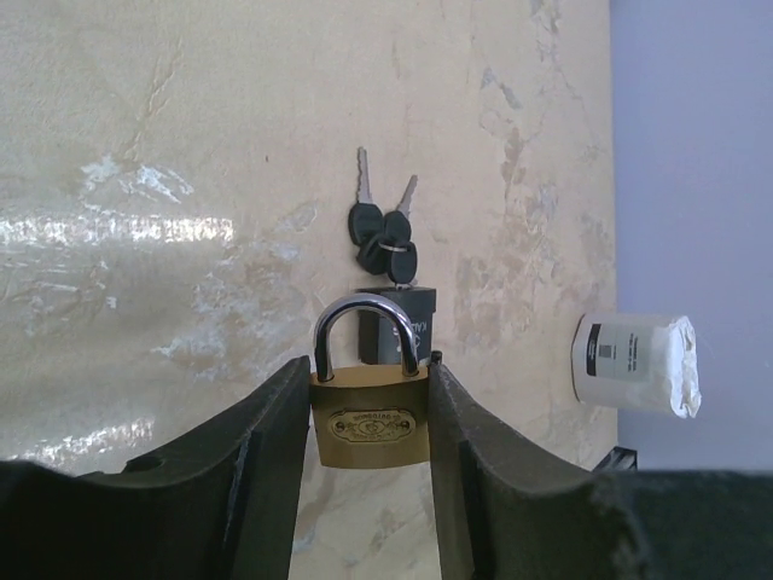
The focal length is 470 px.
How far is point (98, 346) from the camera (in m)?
0.196
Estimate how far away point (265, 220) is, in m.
0.253
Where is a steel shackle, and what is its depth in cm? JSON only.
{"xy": [360, 301], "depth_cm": 14.6}
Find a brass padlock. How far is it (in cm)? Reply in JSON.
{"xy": [368, 410], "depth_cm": 14.5}
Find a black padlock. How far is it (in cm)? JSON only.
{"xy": [379, 343], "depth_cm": 28.8}
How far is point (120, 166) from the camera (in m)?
0.200
